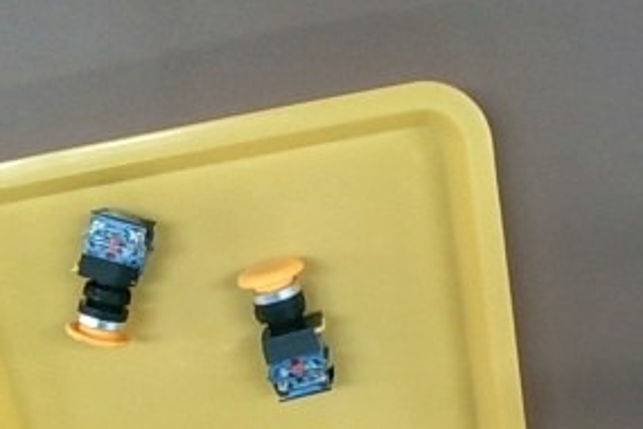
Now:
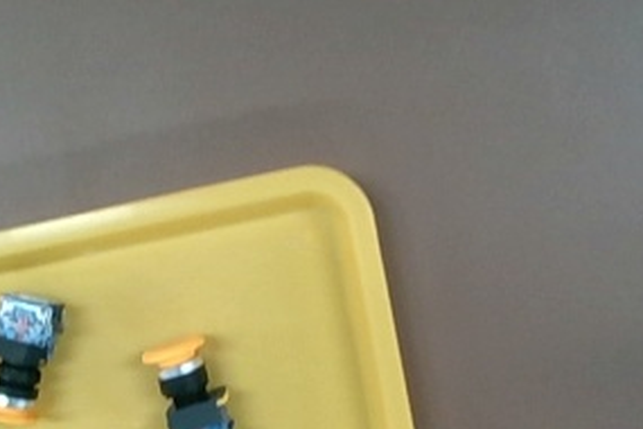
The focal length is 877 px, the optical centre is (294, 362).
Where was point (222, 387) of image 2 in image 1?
[318, 312]
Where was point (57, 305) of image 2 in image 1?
[149, 223]
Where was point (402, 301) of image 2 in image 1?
[514, 227]
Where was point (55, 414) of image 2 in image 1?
[145, 335]
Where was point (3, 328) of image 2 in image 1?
[94, 247]
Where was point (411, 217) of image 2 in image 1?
[530, 138]
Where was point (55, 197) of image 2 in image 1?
[147, 106]
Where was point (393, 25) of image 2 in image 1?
out of view
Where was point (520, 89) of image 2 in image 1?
out of view
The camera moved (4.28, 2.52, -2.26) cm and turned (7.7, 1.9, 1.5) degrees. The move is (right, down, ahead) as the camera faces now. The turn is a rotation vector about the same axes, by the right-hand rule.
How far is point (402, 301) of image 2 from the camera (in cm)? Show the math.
Same point in image 1: (514, 227)
Lens distortion: small
Without the rotation = (514, 227) rotated by (-7.7, -1.9, -1.5) degrees = (479, 341)
Disparity in x = 479 − 402 = 77 px
Pixels from centre = 479 − 294 = 185 px
Depth = (focal length × move right − pixels from centre × move ahead) / disparity = (877 × 4.28 − 185 × (-2.26)) / 77 = (3753.56 − (-418.1)) / 77 = 4171.66 / 77 = 54.2 cm
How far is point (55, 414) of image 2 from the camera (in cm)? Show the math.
Same point in image 1: (145, 335)
Lens distortion: small
Without the rotation = (145, 335) rotated by (-7.7, -1.9, -1.5) degrees = (115, 458)
Disparity in x = 115 − 55 = 60 px
Pixels from centre = 115 − 294 = -179 px
Depth = (focal length × move right − pixels from centre × move ahead) / disparity = (877 × 4.28 − (-179) × (-2.26)) / 60 = (3753.56 − 404.54) / 60 = 3349.02 / 60 = 55.8 cm
